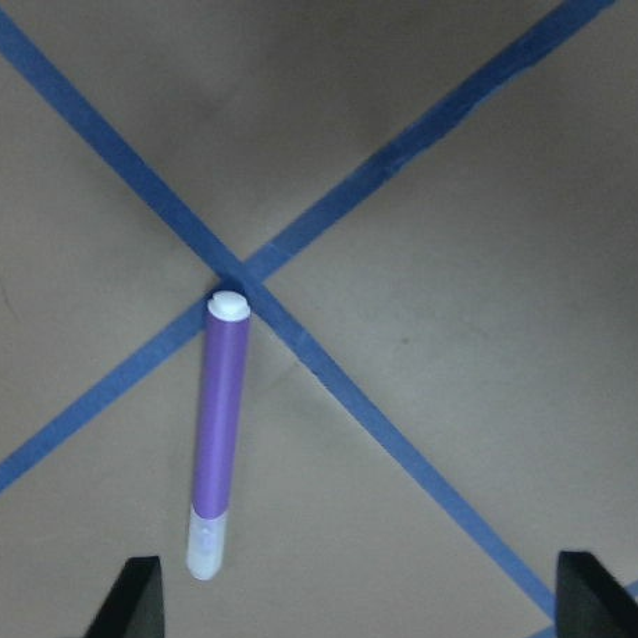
The distance from the camera to the purple pen comes out to 23 centimeters.
